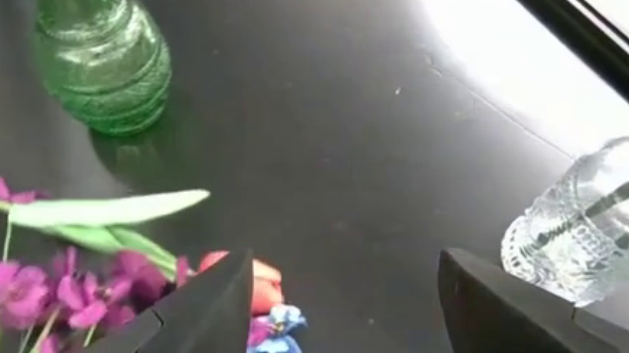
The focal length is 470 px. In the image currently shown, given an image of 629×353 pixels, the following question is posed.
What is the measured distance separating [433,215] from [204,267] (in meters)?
0.147

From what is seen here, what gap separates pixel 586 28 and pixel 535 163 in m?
0.145

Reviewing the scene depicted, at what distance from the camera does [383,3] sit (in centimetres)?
40.1

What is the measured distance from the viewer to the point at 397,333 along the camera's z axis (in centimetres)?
26.2

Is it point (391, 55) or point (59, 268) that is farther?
point (391, 55)

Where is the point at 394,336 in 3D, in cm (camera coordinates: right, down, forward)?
(4.5, 9.0, 26.1)

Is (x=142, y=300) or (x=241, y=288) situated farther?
(x=142, y=300)

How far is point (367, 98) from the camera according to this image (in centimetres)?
34.7

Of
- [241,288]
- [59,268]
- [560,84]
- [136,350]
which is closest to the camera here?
[136,350]

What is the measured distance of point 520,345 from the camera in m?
0.073

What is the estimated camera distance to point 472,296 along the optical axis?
8.8 cm

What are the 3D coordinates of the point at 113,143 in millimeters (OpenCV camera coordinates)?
(-135, -22, 316)

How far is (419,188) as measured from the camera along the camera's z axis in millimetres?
311

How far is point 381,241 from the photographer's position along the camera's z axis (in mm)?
291

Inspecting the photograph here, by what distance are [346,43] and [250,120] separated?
105 millimetres

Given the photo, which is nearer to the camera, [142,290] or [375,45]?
[142,290]

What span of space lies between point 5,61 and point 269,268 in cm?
25.7

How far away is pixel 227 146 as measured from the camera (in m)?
0.321

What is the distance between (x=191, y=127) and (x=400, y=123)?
0.482ft

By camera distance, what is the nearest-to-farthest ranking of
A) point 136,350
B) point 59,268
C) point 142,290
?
point 136,350 → point 142,290 → point 59,268

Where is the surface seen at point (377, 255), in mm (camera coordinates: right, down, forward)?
(38, 48, 286)

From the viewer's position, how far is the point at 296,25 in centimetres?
38.4

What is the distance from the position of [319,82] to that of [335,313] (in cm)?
17.2
